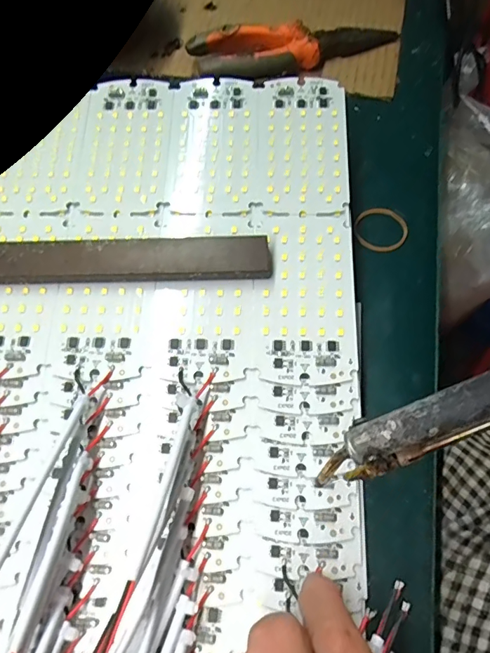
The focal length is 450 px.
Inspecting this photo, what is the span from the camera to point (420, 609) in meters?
0.195

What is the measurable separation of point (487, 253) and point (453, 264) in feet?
0.137

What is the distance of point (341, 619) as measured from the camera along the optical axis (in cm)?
15.5

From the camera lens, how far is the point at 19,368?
0.219 meters

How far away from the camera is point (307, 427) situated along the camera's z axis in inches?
8.24

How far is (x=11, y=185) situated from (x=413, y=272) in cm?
23.2

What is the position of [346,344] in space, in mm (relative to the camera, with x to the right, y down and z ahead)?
(49, 9, 217)

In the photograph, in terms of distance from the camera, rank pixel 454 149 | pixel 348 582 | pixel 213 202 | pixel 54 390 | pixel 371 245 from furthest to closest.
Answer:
pixel 454 149 > pixel 371 245 > pixel 213 202 > pixel 54 390 > pixel 348 582

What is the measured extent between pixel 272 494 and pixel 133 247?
0.135m

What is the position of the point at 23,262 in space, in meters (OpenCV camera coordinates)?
(-0.110, -0.031, 0.224)

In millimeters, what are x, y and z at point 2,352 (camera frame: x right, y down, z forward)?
(-119, 13, 222)

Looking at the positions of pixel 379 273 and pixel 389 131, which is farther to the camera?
pixel 389 131

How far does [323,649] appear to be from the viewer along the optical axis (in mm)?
145

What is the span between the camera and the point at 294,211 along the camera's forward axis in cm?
24.0

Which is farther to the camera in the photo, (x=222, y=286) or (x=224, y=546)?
(x=222, y=286)

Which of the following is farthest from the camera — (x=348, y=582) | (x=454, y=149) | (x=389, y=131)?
(x=454, y=149)

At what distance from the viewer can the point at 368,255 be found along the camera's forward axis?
0.890 ft

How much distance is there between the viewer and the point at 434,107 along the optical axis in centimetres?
32.4

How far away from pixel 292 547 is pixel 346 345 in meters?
0.094

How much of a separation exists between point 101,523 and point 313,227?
17.6 cm

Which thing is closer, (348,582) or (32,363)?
(348,582)

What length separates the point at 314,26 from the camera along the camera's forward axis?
0.361 metres

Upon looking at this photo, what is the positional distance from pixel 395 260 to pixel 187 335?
5.28 inches
